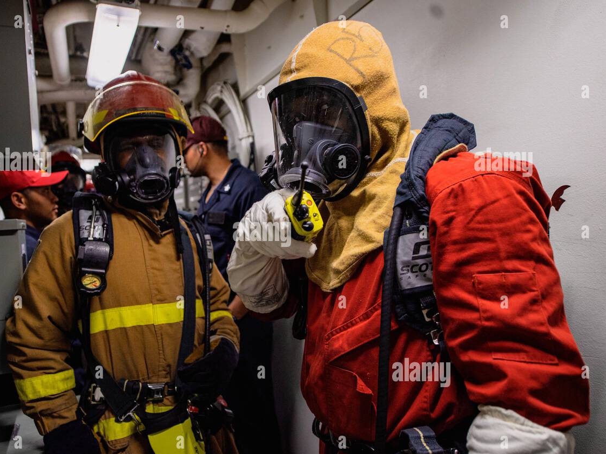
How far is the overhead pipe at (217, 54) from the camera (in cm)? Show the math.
Opposite edges: (201, 63), (231, 44)
Real size: about 35.7 cm
Apparent size = sqrt((231 - 201)^2 + (63 - 44)^2) = 36 px
Focal length: about 400 px
Depth = focal length * real size / apparent size = 400 * 35.7 / 36 = 396.7 cm
